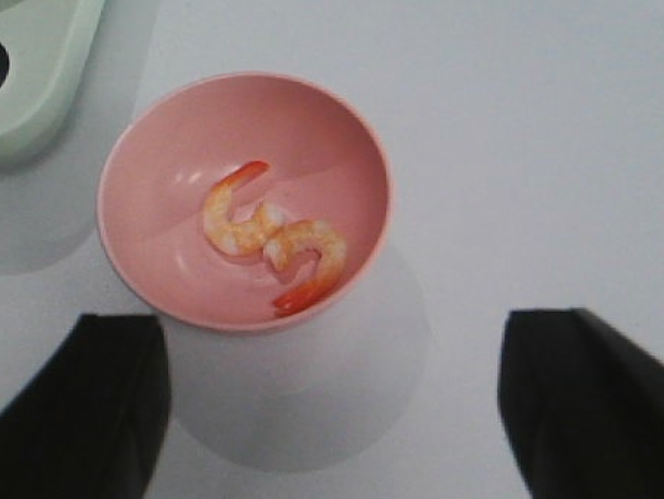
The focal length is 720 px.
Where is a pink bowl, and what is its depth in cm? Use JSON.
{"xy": [224, 122], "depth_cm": 37.5}
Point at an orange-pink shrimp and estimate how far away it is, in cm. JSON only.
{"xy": [233, 237], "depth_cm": 37.0}
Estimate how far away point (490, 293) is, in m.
0.371
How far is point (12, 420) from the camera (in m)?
0.087
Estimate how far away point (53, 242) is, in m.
0.382
